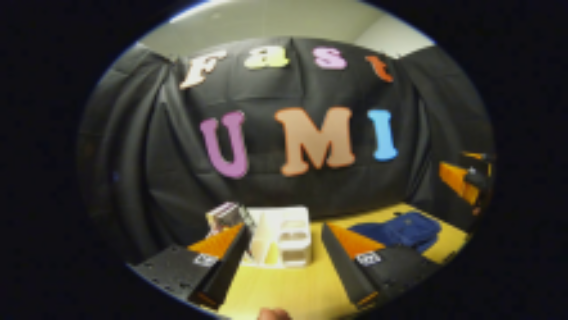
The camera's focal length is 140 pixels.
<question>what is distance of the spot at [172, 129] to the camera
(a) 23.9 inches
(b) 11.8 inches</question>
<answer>(a)</answer>
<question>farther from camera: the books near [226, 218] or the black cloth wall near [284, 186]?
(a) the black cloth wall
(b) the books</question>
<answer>(a)</answer>
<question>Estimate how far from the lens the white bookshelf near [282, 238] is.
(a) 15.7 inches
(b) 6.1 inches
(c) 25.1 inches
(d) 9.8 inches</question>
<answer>(a)</answer>
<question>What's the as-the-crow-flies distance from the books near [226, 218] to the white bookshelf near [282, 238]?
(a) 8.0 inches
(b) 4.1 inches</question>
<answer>(a)</answer>
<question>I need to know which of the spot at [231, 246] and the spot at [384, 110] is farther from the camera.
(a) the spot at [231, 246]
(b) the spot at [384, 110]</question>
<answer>(b)</answer>
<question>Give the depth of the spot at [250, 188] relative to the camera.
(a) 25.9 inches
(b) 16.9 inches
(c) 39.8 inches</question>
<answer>(a)</answer>
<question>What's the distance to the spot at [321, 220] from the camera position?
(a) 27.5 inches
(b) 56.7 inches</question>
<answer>(a)</answer>
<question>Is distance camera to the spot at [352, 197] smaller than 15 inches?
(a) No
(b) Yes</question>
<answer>(a)</answer>
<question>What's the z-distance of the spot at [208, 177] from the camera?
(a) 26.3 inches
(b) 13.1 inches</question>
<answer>(a)</answer>
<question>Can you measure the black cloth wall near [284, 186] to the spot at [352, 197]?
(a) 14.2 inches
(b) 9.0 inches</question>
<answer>(a)</answer>
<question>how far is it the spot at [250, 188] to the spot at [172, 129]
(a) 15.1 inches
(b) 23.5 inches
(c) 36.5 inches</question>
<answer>(b)</answer>
